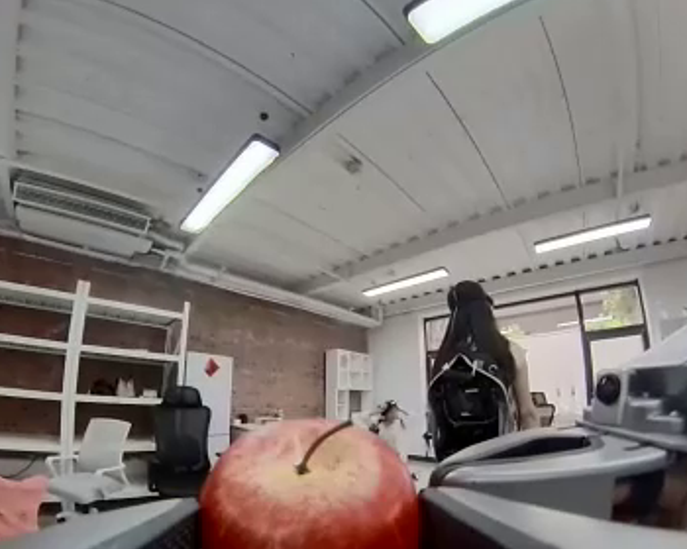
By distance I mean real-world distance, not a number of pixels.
Report the point-to-point distance between pixel 61,202 and pixel 362,379. A rough figure will do. Answer in a sentence.
Answer:
The Euclidean distance from pixel 61,202 to pixel 362,379 measures 15ft.
Need depth of pixel 324,357 from the camera. A rough figure will do. Answer in a sentence.
Answer:
Pixel 324,357 lies at roughly 15ft from the camera.
Point to a black office chair.
Answer:
179,440
